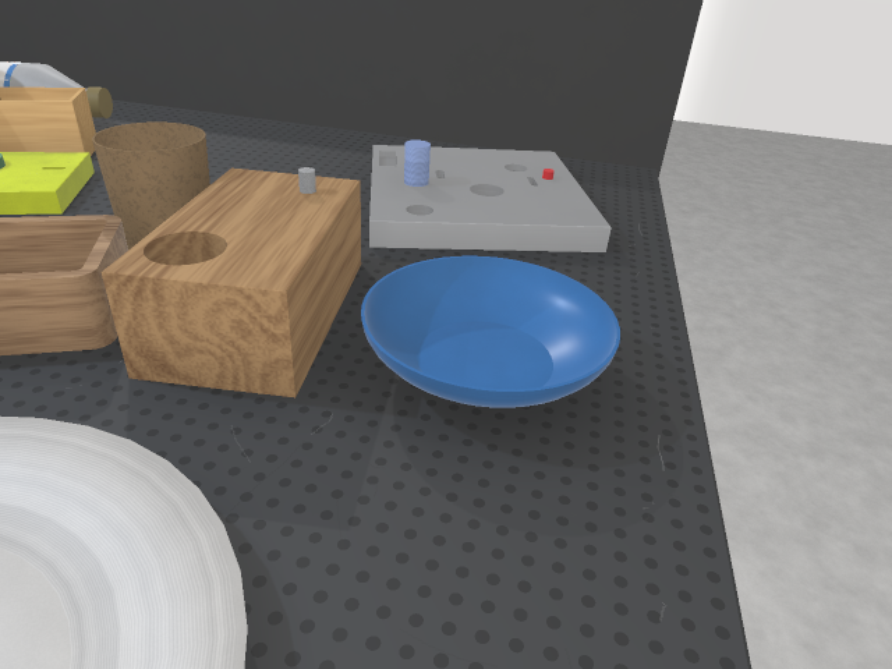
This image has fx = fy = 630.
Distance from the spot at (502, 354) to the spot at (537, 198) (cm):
22
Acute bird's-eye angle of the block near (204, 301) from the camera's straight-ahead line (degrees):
4
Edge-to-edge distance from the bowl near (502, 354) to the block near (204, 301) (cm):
3
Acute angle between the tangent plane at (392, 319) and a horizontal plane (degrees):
40
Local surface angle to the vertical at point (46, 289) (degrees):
0
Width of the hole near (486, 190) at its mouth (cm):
3
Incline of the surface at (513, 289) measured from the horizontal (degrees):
45
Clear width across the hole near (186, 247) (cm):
4
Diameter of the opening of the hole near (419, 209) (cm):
2
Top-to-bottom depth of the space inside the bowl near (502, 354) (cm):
3
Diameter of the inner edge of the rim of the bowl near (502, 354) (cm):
13
